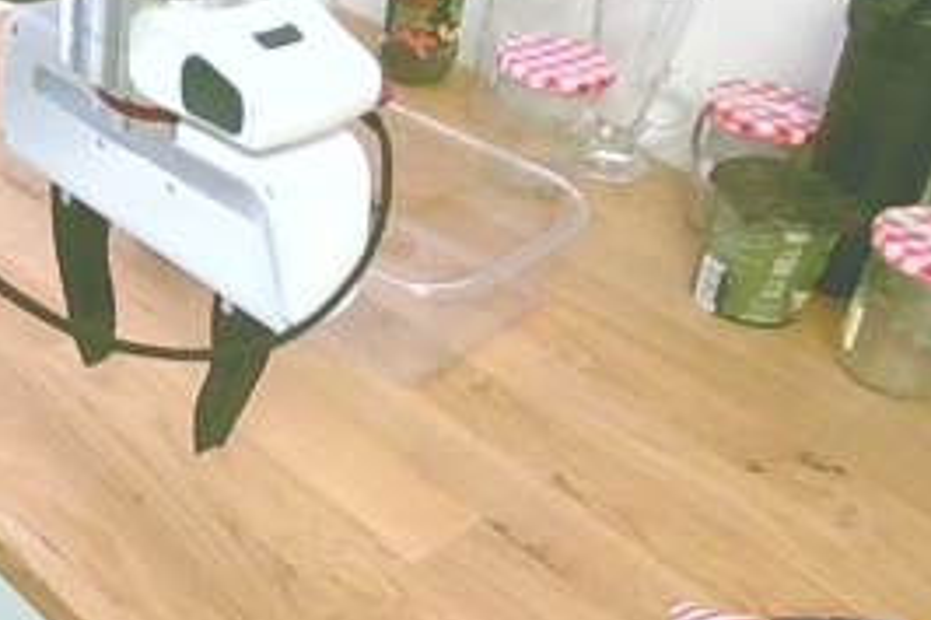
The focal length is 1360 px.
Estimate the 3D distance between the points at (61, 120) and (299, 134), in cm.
14.5
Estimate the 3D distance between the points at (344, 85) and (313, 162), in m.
0.030
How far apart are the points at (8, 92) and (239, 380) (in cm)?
16.7
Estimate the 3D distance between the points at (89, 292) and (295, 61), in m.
0.189
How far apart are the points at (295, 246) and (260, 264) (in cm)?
2.7
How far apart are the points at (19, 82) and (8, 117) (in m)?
0.022
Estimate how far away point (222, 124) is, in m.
0.494
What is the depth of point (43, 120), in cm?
60.1
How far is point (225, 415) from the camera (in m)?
0.612
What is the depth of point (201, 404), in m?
0.608
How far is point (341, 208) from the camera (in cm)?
51.5
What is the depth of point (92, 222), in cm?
62.2
